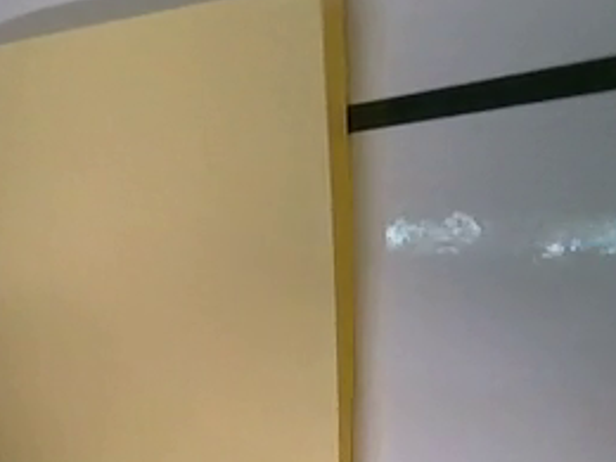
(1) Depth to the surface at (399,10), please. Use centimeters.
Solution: It's roughly 13.0 cm from the lens.
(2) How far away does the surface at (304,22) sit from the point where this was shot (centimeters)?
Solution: Close to 13.8 cm.
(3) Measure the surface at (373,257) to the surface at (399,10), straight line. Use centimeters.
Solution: That's roughly 3.3 cm.
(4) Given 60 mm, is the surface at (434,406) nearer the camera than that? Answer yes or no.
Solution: No.
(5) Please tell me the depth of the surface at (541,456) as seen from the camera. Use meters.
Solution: The depth is 0.122 m.
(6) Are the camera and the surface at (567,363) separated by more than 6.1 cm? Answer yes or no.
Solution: Yes.
